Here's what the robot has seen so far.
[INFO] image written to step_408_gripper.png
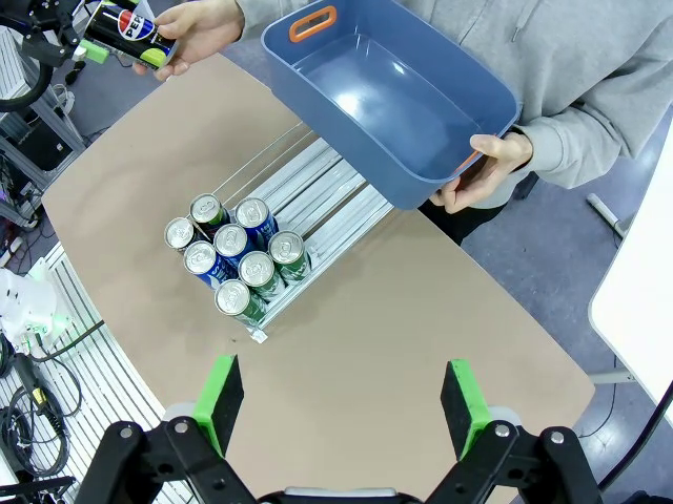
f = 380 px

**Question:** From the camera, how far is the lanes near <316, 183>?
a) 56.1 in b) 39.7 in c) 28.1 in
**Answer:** c

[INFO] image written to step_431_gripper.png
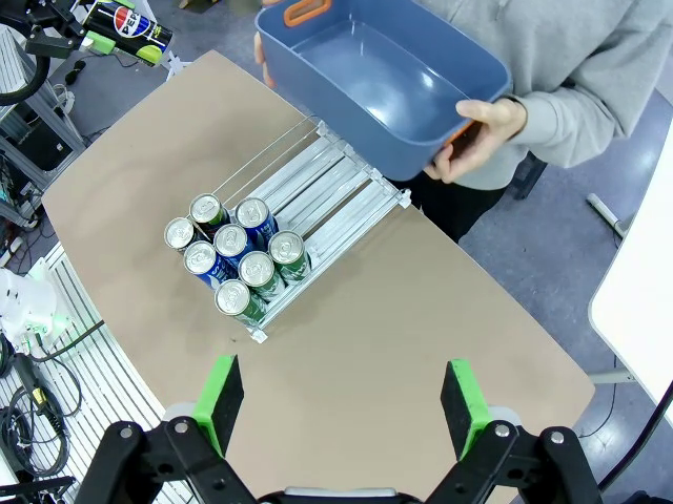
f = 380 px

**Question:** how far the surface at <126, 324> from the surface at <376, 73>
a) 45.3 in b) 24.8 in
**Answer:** b

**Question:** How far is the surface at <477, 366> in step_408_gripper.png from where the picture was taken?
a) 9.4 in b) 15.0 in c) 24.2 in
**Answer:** c

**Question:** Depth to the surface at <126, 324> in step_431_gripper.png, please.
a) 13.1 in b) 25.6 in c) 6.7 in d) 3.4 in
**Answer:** b

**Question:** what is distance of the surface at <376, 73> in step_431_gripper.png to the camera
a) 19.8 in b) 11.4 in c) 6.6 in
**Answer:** a

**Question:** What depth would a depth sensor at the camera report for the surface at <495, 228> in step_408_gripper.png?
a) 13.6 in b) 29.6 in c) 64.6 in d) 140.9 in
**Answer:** c

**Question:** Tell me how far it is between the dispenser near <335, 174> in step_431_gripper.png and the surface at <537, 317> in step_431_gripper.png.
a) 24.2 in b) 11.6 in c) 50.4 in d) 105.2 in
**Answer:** c

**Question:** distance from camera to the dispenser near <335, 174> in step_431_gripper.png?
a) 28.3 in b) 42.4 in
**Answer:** a

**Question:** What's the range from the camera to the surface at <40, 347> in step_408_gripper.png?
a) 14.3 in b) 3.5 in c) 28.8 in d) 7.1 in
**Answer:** c

